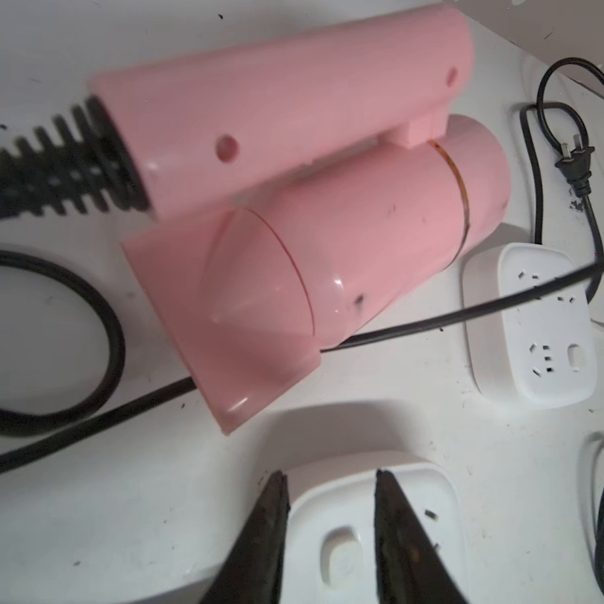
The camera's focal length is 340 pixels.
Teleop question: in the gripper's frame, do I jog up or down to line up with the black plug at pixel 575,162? up
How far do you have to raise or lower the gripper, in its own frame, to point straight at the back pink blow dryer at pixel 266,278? up by 2 inches
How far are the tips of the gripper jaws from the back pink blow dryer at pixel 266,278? 2 inches
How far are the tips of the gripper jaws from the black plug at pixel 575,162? 14 inches
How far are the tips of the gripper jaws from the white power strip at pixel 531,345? 6 inches
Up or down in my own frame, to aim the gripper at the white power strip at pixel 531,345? down
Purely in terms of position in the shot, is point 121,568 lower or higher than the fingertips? lower
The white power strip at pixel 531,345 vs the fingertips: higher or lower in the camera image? higher
